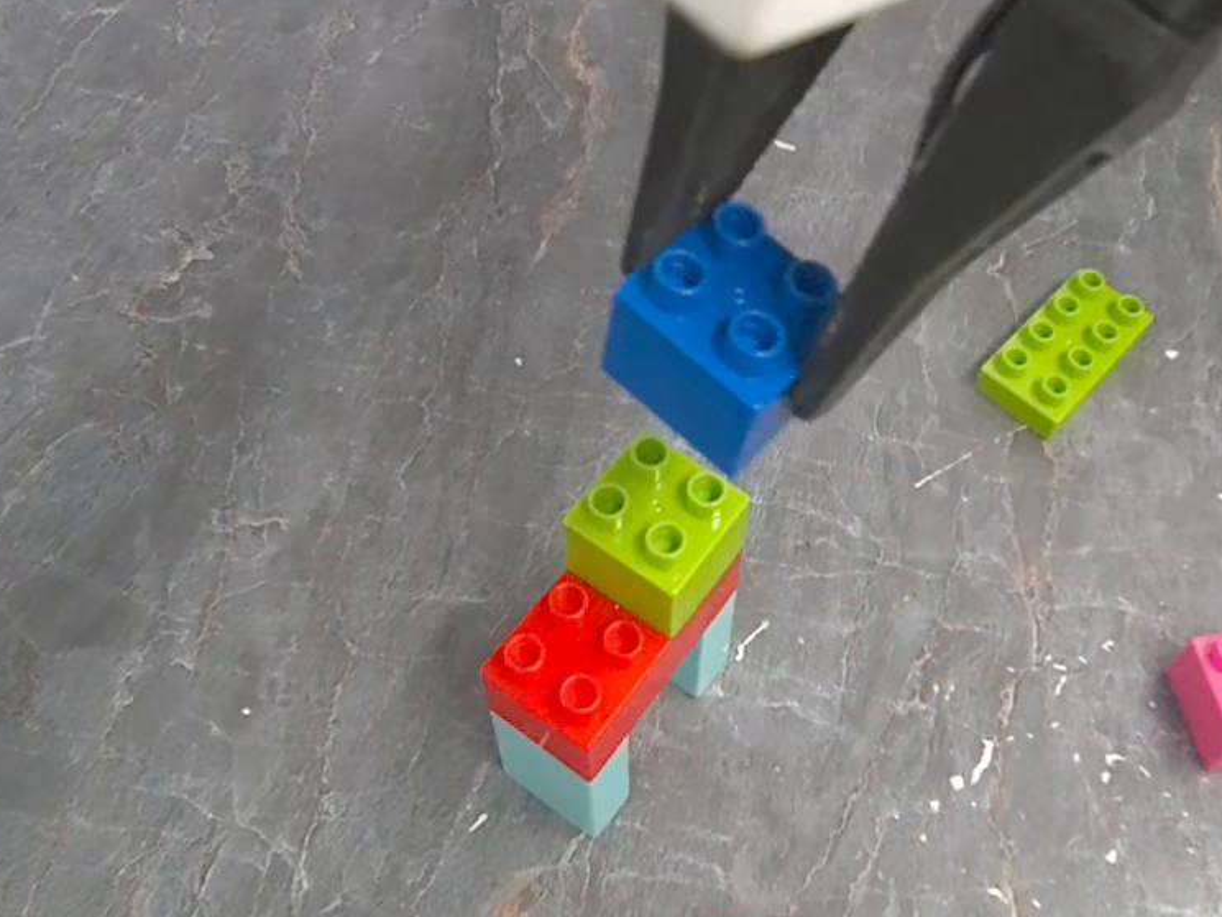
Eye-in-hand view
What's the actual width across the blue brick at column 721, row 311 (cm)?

3.0cm.

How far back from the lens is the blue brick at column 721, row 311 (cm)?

18.5cm.

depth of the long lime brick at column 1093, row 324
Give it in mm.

386mm.

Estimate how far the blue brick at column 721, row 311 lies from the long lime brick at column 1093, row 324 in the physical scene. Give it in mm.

243mm.

